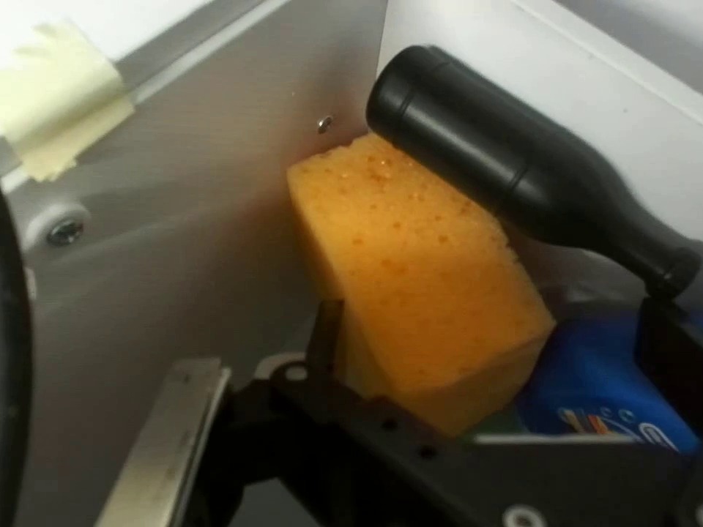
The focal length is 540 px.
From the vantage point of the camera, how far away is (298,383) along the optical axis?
112 millimetres

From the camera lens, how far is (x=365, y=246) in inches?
6.74

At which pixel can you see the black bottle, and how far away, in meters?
(515, 162), 0.159 meters

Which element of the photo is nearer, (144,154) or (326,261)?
(144,154)

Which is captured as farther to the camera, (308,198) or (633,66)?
(308,198)

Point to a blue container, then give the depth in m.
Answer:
(602, 374), 0.159 m

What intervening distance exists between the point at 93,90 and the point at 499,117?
10.9 cm

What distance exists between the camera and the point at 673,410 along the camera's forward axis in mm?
144

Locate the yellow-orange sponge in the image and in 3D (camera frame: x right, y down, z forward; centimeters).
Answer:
(419, 264), at (2.2, 0.0, 16.9)

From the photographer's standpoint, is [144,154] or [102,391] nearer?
[144,154]

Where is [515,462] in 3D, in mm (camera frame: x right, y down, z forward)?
(27, 33, 87)

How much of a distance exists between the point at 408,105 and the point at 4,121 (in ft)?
0.341

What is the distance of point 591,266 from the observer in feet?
0.594

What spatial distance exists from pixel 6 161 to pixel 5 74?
1.7cm

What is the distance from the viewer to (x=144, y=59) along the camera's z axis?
0.402 feet

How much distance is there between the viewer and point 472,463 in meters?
0.078

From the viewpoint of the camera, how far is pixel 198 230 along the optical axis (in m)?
0.171

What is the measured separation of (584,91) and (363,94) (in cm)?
8.3

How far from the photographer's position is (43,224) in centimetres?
12.5

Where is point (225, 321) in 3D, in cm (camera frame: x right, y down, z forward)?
(-4.9, 2.3, 21.5)
